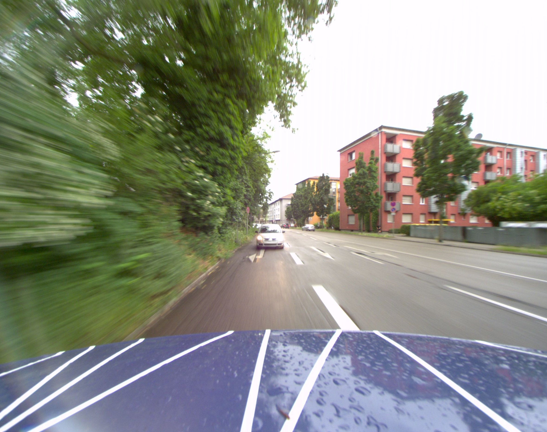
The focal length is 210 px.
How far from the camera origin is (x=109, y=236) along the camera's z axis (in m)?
2.88

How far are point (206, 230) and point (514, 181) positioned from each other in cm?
3351

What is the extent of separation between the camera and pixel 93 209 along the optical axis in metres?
2.39

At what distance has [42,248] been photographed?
186 centimetres

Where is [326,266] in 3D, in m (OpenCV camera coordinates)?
(2.16, 2.07, 8.61)

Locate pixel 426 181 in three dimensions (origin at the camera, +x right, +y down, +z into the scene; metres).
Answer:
(11.47, -2.54, 16.21)

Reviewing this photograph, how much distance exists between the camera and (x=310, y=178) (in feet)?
212

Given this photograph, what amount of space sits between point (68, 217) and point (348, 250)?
13.5 metres

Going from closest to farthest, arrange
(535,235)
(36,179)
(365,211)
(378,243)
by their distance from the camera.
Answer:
(36,179) < (535,235) < (378,243) < (365,211)

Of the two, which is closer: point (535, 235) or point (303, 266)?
point (303, 266)

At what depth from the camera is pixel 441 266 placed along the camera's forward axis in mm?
8259

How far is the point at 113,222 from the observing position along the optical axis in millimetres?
3161

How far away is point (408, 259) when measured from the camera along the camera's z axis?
974 cm

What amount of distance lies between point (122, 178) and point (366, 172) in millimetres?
27050

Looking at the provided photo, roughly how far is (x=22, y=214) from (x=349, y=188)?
2949cm

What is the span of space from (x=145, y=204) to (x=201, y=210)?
255 centimetres

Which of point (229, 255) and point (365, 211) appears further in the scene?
point (365, 211)

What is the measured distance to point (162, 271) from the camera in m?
3.92

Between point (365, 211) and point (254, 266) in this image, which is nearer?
point (254, 266)

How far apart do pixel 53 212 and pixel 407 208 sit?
120 feet

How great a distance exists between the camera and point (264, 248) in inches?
486

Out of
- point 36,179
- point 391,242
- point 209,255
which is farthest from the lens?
point 391,242

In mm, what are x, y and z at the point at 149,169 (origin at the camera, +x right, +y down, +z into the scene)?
(-3231, -1202, 5432)
